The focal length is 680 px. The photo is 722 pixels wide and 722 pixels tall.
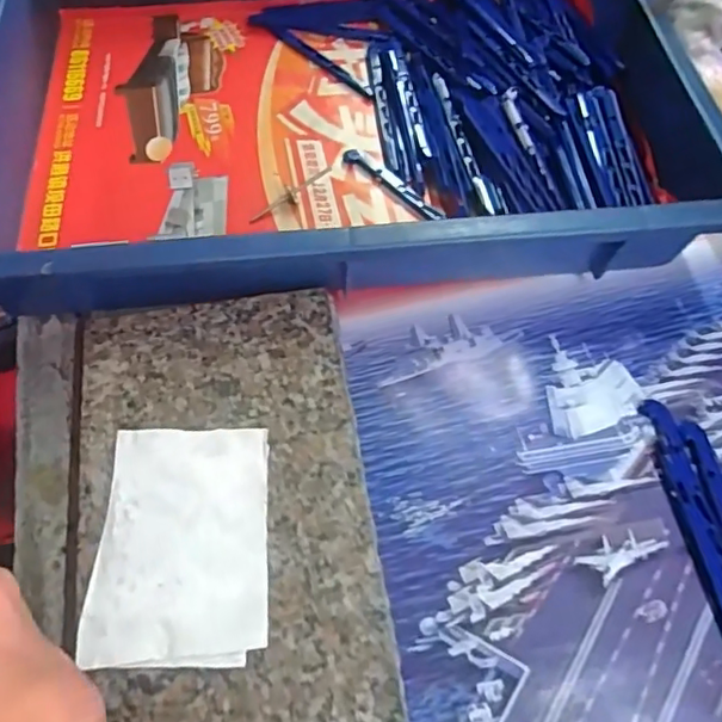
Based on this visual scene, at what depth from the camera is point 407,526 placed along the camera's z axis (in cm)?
35.4

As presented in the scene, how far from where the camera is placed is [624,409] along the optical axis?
15.05 inches

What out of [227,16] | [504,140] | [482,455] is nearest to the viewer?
[482,455]

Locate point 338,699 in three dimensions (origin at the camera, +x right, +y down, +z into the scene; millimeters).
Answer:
(-11, 132, 303)

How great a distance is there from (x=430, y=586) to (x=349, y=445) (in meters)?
0.074

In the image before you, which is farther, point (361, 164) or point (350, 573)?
point (361, 164)

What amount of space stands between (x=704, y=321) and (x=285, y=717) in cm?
30.0

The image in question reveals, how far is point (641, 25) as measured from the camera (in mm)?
416

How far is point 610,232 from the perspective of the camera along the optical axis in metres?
0.340

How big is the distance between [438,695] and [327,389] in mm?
140

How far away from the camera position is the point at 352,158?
43.3 centimetres

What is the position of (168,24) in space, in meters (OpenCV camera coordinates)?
(-0.150, -0.262, 0.479)

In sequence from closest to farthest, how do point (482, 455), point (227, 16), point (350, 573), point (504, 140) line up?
point (350, 573) < point (482, 455) < point (504, 140) < point (227, 16)

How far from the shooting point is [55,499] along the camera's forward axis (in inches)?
13.78

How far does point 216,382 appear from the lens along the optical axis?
1.155 feet

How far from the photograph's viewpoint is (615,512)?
0.362 meters

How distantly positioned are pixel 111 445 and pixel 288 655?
0.126m

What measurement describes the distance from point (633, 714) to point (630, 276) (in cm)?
22.2

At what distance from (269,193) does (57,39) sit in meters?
0.223

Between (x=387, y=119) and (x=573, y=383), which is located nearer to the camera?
(x=573, y=383)

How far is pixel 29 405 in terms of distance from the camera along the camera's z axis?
1.203 feet

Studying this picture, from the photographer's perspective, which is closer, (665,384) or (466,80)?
(665,384)

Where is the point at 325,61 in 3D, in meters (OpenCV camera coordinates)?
(-0.027, -0.224, 0.470)
